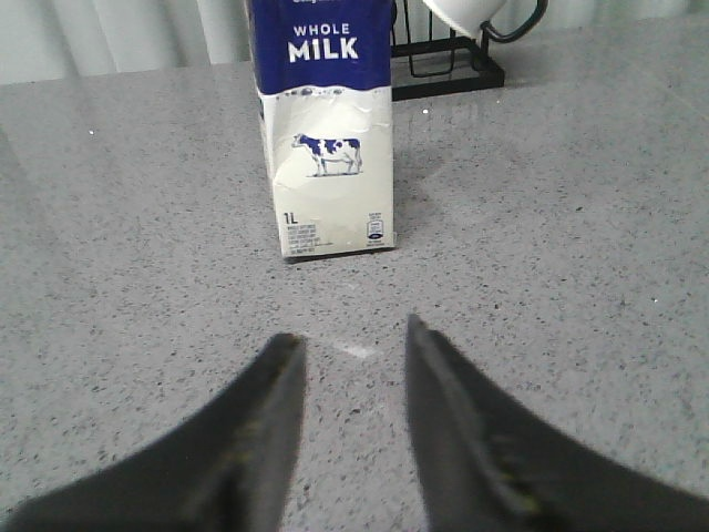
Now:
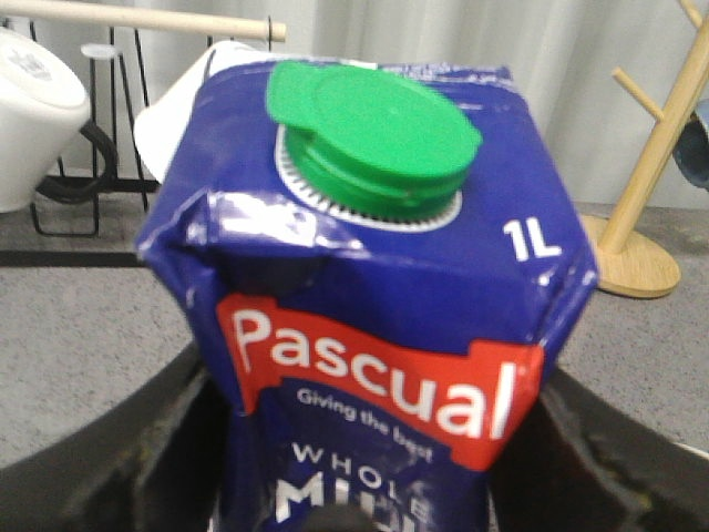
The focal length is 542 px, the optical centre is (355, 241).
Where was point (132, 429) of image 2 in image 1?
on the gripper
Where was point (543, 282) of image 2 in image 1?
out of view
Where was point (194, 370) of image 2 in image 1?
on the gripper
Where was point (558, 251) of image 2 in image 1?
out of view
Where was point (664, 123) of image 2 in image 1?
out of view
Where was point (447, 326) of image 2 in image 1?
out of view
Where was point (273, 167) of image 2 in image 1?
out of view
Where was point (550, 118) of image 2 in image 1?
out of view
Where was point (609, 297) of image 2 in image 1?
out of view
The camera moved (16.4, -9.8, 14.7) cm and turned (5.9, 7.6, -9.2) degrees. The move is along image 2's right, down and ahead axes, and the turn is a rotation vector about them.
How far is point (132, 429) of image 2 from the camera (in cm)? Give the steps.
Same point in image 1: it moves with the camera, so can't triangulate
Depth by eye ≈ 7.5 cm
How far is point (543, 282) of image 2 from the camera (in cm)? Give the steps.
Same point in image 1: out of view, so can't triangulate
Depth by eye ≈ 7.0 cm
